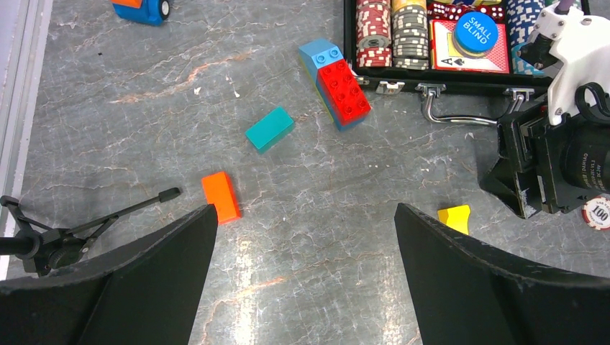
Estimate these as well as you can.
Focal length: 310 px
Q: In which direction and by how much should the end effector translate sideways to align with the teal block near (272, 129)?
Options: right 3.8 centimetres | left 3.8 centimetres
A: left 3.8 centimetres
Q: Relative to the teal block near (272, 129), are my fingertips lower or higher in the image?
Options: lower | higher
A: lower
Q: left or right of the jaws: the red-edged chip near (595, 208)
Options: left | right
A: right
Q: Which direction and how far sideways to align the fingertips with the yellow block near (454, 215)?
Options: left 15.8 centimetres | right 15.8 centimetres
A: right 15.8 centimetres
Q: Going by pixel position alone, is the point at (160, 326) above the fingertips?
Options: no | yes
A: no
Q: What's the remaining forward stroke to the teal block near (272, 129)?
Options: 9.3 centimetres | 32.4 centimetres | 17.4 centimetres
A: 17.4 centimetres
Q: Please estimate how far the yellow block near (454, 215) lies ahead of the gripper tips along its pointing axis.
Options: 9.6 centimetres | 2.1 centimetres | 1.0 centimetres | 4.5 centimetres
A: 9.6 centimetres
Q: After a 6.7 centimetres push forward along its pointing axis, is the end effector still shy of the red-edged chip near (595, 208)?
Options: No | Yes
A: Yes
